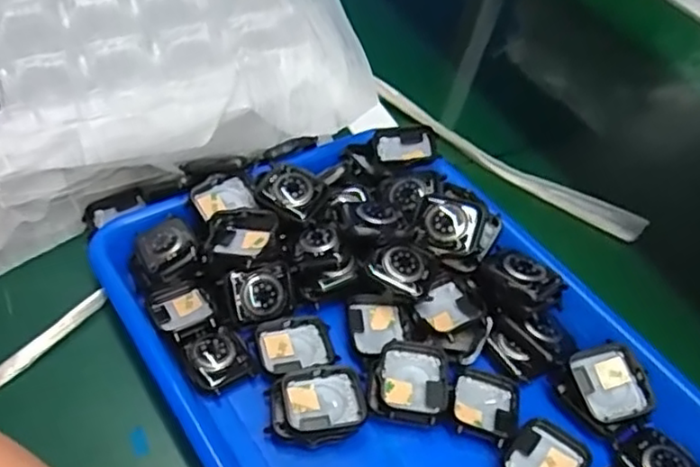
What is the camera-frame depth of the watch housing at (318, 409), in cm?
34.6
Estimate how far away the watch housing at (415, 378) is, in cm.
35.5
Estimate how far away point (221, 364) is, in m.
0.361
